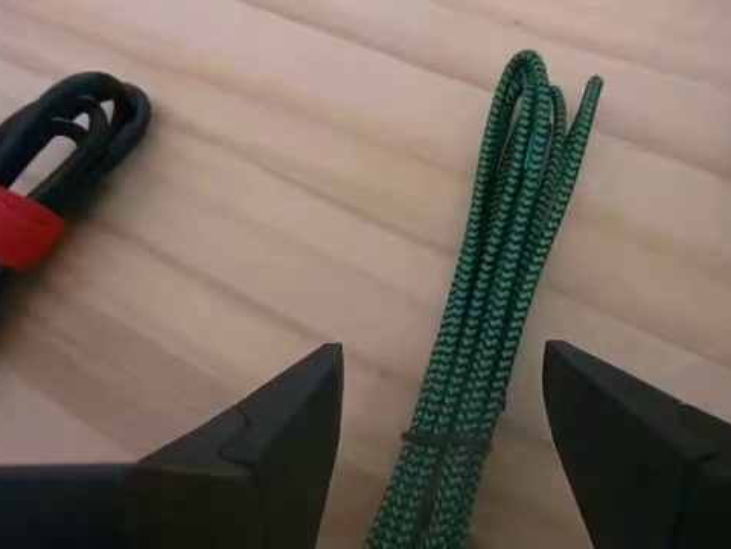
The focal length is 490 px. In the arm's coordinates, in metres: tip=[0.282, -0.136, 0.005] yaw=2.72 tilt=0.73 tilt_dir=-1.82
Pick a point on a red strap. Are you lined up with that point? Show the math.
Red strap: pixel (11, 226)
Where the gripper would land if it went straight down: (451, 369)
Error right in the picture: about -0.124 m
Error up in the picture: about 0.042 m
Picture right, in the arm's axes = (cos(yaw), sin(yaw)) = (cos(2.72), sin(2.72)) = (-0.912, 0.409)
Picture up, in the arm's axes = (-sin(yaw), cos(yaw)) = (-0.409, -0.912)
Move = error right * picture right + error up * picture up = -0.124 * (-0.912, 0.409) + 0.042 * (-0.409, -0.912) = (0.096, -0.089) m
New position = tip + move = (0.282, -0.136) + (0.096, -0.089) = (0.378, -0.225) m
Distance to move = sqrt(0.096^2 + (-0.089)^2) = 0.131 m
Lined up (within 0.02 m)? 0.131 >= 0.02, so no
